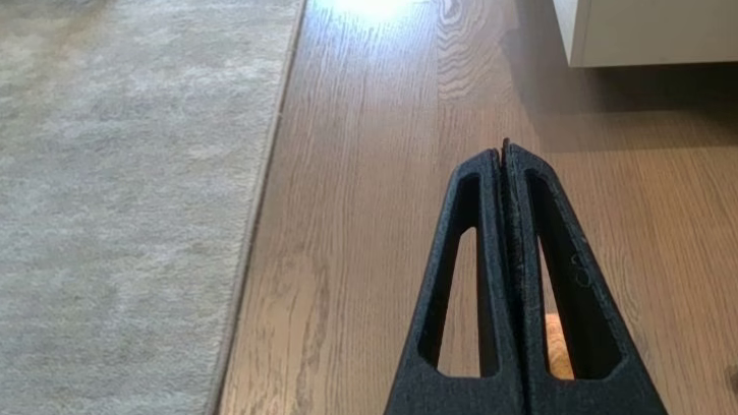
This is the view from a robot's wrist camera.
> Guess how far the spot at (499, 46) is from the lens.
approx. 1.181 m
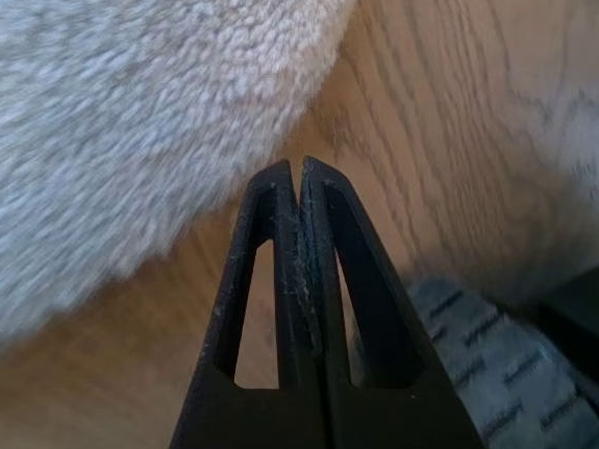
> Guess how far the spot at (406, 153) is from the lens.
approx. 0.330 m
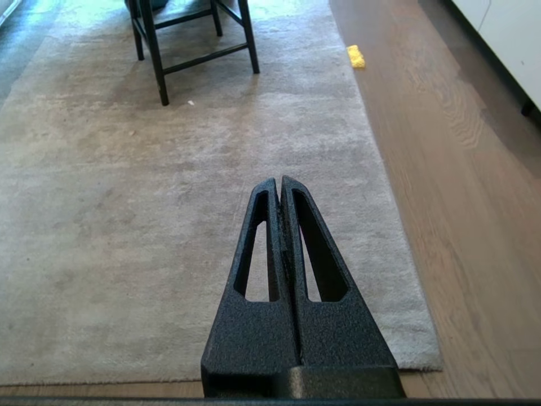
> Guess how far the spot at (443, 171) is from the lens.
approx. 1.150 m
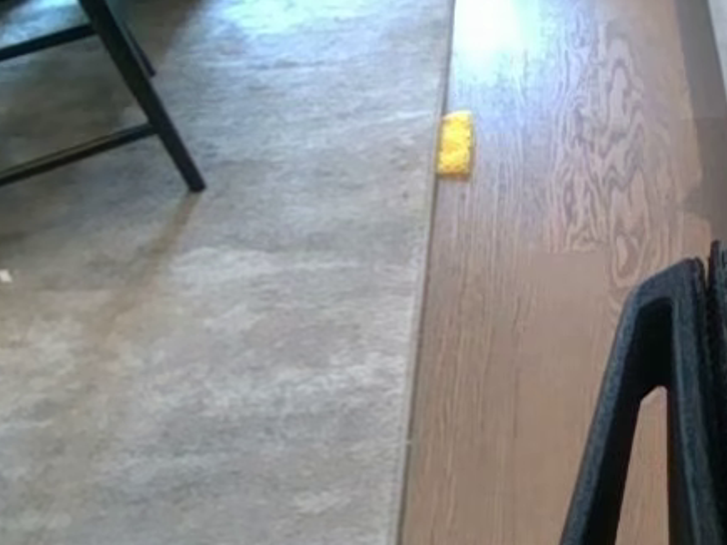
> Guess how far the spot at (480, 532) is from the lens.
approx. 1.261 m
